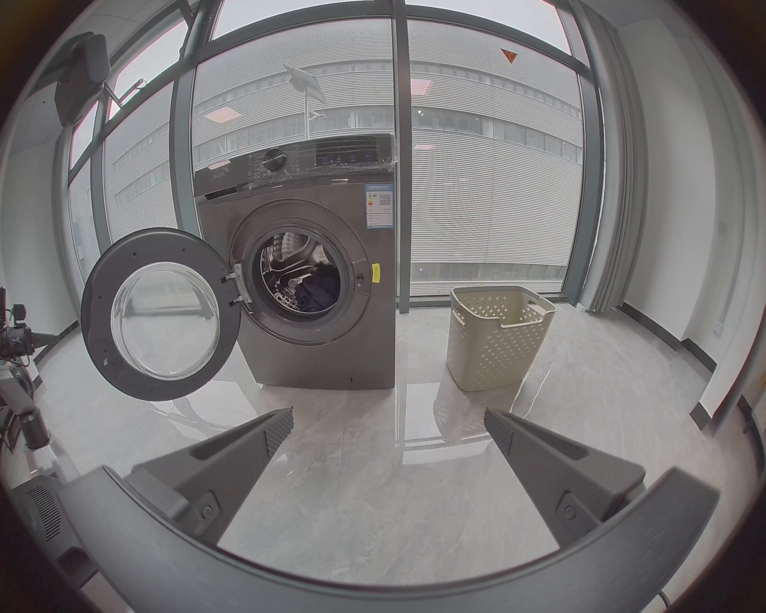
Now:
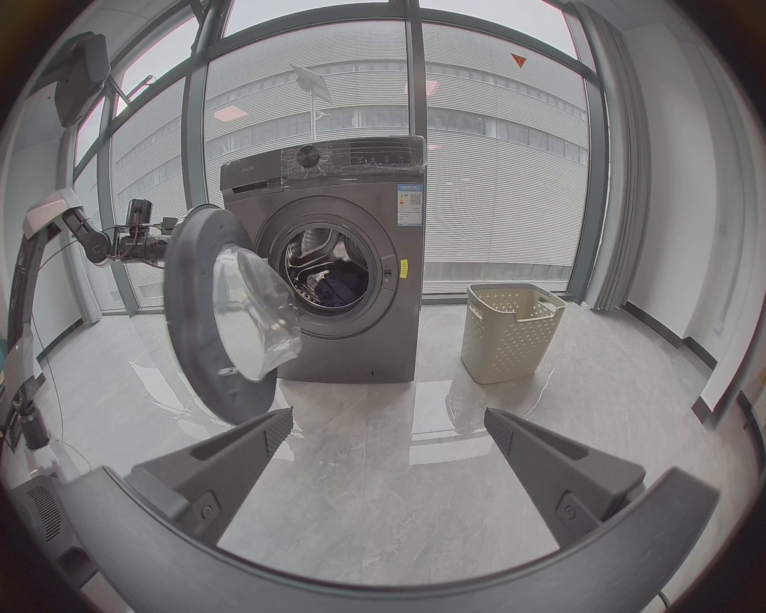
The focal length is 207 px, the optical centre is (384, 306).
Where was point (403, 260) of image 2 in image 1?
[375, 264]
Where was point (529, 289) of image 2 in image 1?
[518, 291]
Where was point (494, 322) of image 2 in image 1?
[476, 328]
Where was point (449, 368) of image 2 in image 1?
[436, 372]
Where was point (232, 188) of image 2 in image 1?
[205, 194]
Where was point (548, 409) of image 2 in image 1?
[537, 418]
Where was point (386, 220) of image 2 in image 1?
[355, 223]
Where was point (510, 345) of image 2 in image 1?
[495, 352]
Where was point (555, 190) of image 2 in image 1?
[548, 189]
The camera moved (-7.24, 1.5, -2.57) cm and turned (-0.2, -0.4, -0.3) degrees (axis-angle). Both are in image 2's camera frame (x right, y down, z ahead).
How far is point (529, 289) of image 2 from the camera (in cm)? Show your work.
Match in image 1: (518, 291)
Lens distortion: too large to triangulate
Estimated depth ≈ 84.3 cm
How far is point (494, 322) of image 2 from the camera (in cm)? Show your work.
Match in image 1: (476, 328)
Lens distortion: too large to triangulate
Estimated depth ≈ 64.2 cm
